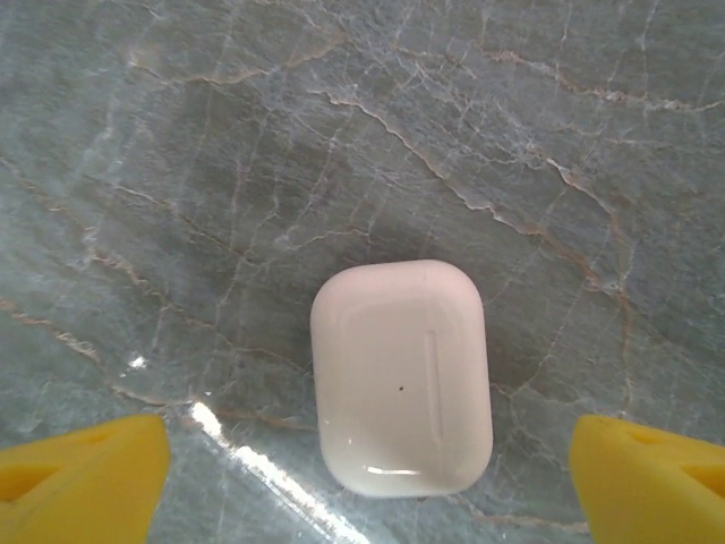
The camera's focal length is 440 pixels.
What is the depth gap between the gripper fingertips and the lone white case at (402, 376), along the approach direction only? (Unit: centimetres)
approx. 1.6 centimetres
